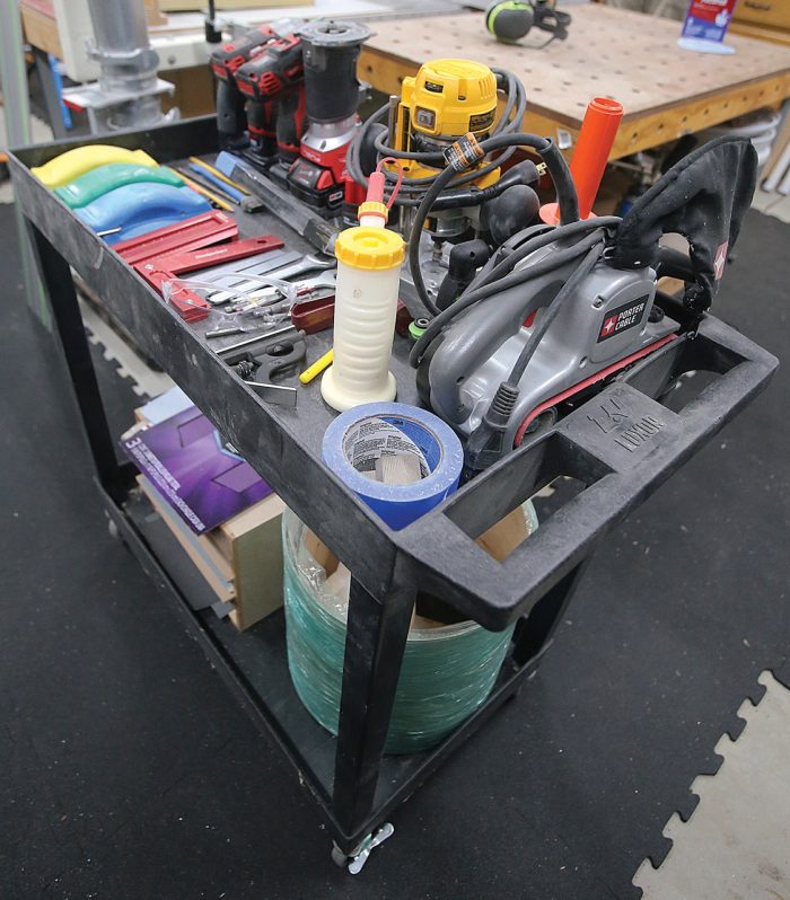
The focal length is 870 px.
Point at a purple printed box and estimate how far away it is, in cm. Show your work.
Position in the image: (195, 469)
Edges: (142, 431), (246, 508)
Apparent size = sqrt((246 - 142)**2 + (508 - 431)**2) = 129 px
Physical size ~ 19.6 cm
Distance from the camera = focal length * physical size / apparent size = 870 * 19.6 / 129 = 132.2 cm
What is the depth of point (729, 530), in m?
1.801
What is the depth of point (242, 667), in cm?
134.1
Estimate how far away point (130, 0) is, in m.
1.398
